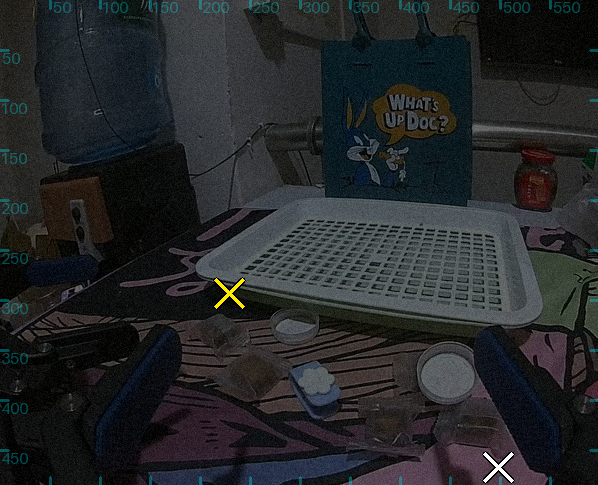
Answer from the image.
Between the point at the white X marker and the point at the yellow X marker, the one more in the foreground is the point at the white X marker.
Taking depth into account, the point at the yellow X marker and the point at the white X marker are 28.5 cm apart.
